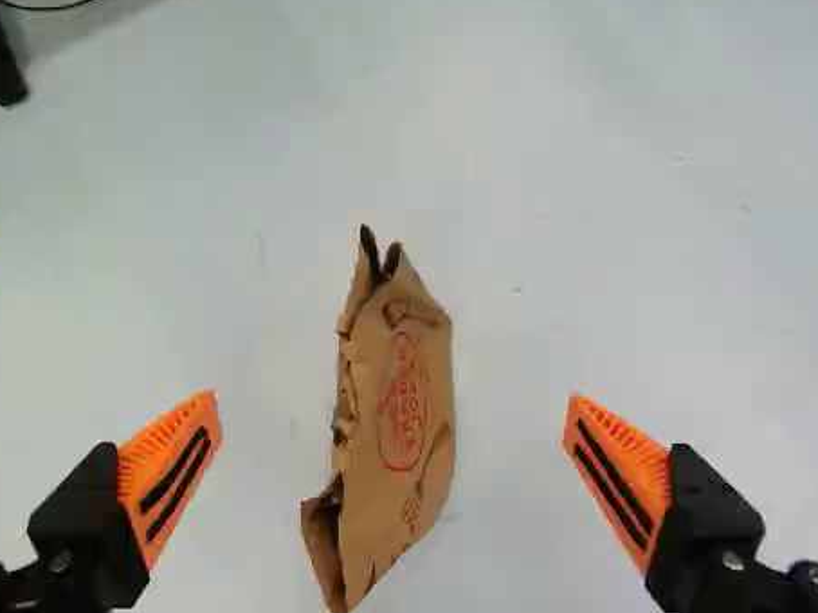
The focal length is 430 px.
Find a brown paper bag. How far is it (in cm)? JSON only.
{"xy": [395, 422], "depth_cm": 54.1}
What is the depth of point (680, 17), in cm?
91.9
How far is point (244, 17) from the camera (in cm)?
93.2
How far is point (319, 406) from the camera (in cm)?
74.9
